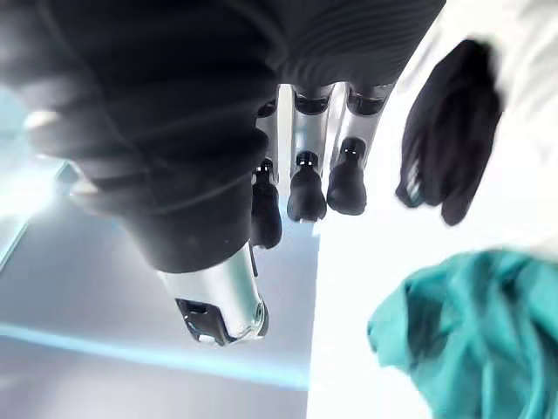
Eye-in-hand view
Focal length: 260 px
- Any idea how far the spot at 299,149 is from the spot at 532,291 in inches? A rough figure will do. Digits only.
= 8
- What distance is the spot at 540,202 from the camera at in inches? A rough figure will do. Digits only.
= 10
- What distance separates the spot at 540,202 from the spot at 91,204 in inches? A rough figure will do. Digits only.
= 14
